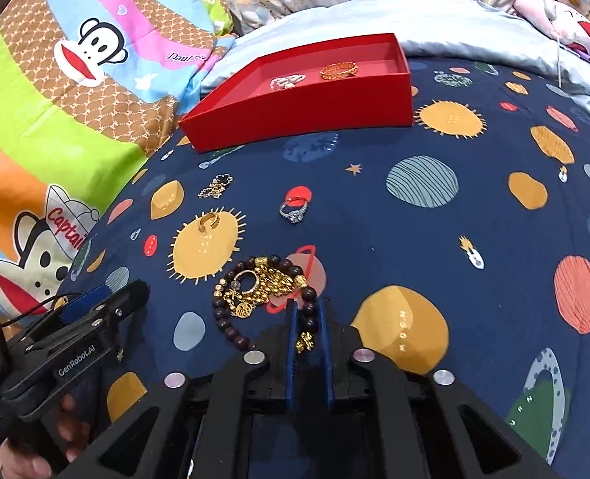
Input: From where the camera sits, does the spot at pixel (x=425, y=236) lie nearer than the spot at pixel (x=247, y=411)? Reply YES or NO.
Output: NO
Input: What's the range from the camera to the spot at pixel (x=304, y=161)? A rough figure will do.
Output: ~20 centimeters
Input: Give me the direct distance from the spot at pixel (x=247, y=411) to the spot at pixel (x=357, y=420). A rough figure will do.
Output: ~6 centimeters
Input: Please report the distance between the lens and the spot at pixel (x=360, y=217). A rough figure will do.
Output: ~15 centimeters
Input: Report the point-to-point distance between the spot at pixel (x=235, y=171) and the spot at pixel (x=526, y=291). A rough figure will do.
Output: ~24 centimeters
